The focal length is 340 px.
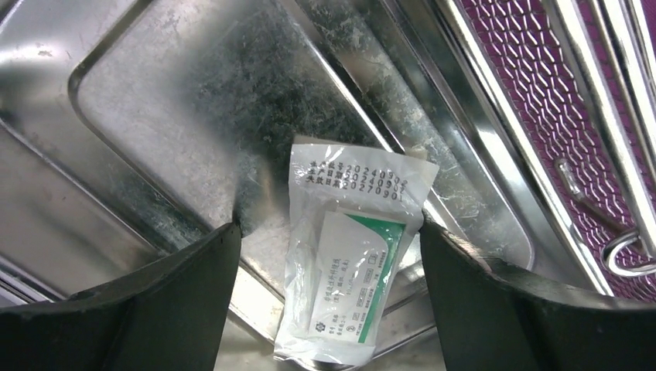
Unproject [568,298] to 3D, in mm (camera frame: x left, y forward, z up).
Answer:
(-47, 66, -22)

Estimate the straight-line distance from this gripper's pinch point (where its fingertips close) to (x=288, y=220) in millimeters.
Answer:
18

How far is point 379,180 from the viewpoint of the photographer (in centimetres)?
13.2

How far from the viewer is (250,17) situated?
11.6cm

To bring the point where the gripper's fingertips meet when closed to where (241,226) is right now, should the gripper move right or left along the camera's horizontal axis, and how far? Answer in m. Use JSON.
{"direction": "left", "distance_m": 0.040}

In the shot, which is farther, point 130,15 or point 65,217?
point 65,217

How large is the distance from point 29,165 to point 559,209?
198mm

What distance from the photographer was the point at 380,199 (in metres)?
0.14

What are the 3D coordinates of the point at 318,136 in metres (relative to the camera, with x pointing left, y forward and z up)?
(0.006, 0.134, 0.020)

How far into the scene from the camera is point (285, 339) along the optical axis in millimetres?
173

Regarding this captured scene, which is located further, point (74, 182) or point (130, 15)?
point (74, 182)

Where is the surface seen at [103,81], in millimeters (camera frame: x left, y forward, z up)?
(87, 125, 40)

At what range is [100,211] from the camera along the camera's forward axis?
0.483 feet

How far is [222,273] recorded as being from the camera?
11.9cm

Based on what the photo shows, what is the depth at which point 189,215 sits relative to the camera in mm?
151

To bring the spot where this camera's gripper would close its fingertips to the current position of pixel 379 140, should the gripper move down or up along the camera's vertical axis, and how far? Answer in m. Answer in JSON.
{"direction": "up", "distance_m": 0.037}

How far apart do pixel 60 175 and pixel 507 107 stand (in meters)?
0.17

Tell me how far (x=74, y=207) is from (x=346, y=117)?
12.4cm

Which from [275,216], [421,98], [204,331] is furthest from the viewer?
[275,216]

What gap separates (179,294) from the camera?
86mm

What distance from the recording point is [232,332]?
0.18m

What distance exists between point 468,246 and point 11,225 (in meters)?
0.19

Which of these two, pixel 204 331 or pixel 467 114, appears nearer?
pixel 204 331

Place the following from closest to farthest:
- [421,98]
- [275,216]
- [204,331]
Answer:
[204,331] < [421,98] < [275,216]

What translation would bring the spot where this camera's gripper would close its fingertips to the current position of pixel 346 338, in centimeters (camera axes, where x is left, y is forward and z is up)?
(-0.9, 1.4, -5.6)

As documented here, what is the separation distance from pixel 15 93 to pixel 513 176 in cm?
19.9

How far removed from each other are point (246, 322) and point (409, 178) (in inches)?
4.58
